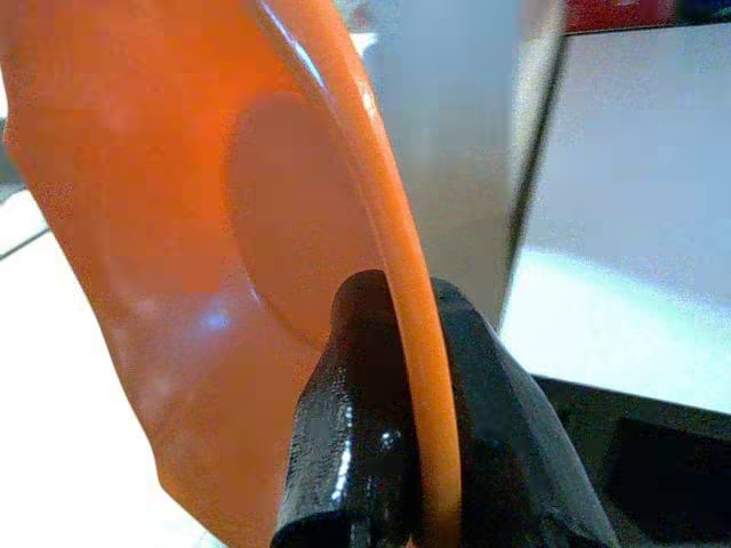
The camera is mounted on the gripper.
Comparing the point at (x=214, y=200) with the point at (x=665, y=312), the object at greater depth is the point at (x=665, y=312).
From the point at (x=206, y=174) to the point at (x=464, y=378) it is 13.3 cm.
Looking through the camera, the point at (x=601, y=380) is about 18.8 cm away.
